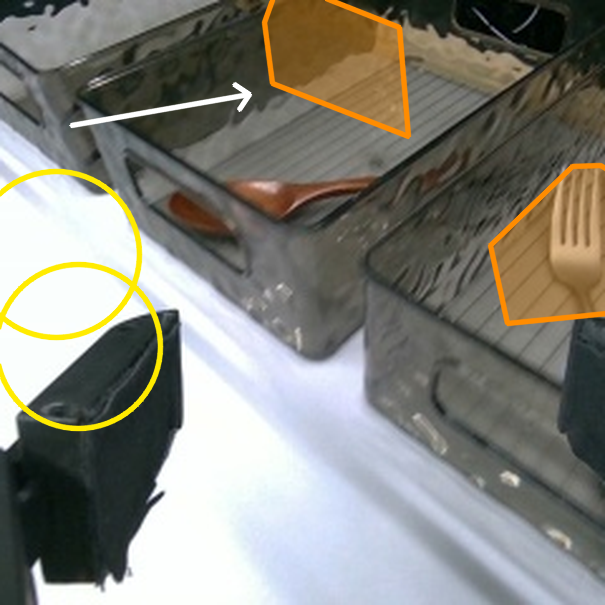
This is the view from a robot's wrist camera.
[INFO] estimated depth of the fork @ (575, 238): 27cm
